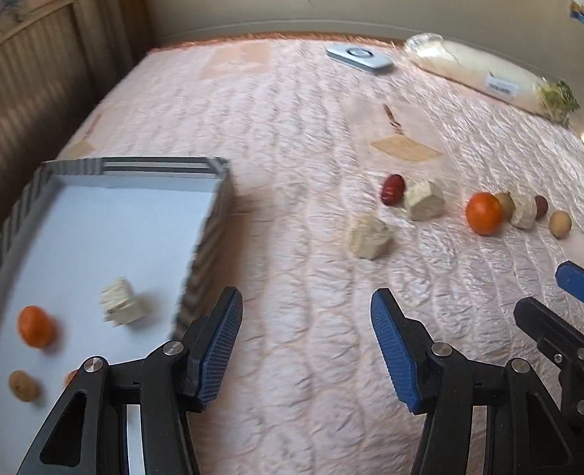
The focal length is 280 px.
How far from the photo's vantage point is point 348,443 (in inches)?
4.88

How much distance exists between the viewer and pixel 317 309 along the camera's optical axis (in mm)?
170

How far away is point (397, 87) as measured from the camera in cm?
32.7

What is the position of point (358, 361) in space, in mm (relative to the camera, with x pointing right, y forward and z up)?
(38, 152, -72)

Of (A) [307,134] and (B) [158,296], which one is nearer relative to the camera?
(B) [158,296]

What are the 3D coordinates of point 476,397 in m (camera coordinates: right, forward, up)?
(0.053, 0.060, -0.047)

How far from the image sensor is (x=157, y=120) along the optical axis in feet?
0.96

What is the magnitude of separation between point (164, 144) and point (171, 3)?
566 millimetres

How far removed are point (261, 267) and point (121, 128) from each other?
0.876ft

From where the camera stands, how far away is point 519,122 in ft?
0.98

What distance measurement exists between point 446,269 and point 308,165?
14.1 cm

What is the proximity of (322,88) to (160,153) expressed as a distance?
20.6 cm

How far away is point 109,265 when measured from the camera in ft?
0.60

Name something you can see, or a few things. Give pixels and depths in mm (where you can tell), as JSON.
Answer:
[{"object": "striped tray", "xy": [213, 202], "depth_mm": 169}, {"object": "orange fruit", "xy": [70, 376]}]

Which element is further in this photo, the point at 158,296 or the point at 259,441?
the point at 158,296

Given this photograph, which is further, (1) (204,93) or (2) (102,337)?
(1) (204,93)

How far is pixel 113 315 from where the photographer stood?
0.14 m

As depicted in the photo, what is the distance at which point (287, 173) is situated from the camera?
0.23 metres
